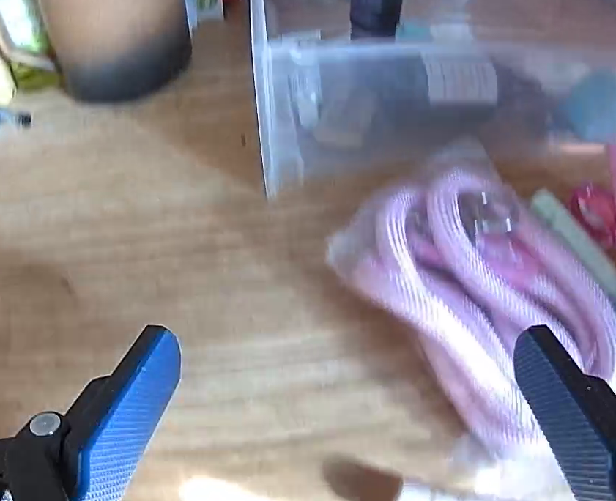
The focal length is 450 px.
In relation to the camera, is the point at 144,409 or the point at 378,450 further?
the point at 378,450

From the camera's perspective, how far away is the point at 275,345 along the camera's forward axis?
0.548 ft

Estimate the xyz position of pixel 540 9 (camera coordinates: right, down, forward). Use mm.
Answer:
(189, -196, 294)

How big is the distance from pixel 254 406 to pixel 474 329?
0.081 m

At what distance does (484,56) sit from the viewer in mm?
154

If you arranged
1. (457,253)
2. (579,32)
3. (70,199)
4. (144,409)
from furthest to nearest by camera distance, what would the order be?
(579,32), (70,199), (457,253), (144,409)

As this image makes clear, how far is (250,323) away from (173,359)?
0.061m

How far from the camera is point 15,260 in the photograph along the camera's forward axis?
7.30 inches

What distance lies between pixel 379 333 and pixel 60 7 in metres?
0.221

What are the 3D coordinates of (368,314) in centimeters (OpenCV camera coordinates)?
(2.3, 2.5, 17.3)

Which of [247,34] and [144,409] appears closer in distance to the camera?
[144,409]

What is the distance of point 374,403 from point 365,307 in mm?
38

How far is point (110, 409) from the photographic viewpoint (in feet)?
0.259

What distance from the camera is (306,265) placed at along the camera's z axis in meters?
0.186

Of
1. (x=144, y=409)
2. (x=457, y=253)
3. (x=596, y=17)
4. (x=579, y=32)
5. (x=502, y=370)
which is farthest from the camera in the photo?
(x=579, y=32)

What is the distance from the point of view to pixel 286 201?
205 millimetres

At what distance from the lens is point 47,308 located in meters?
0.173

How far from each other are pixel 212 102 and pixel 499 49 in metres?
0.160

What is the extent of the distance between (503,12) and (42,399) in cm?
39.3

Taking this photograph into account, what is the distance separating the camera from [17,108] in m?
0.249

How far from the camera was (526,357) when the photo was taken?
0.318 ft

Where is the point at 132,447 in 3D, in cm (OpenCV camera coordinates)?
(-3.8, 4.2, 8.4)
